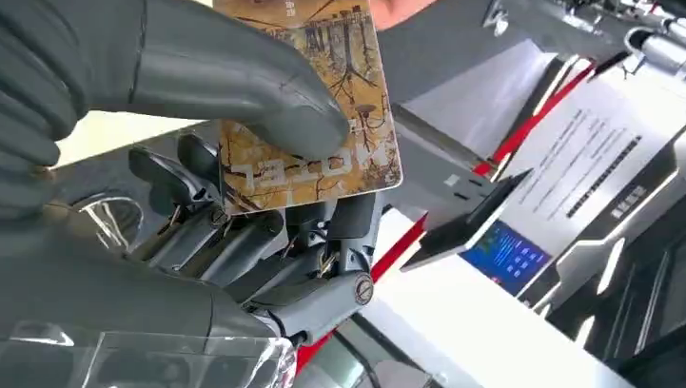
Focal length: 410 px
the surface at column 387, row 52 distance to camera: 2.39m
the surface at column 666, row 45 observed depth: 1.57m
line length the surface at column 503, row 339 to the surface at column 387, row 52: 2.34m
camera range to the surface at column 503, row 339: 3.20m
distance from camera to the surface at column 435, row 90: 3.24m
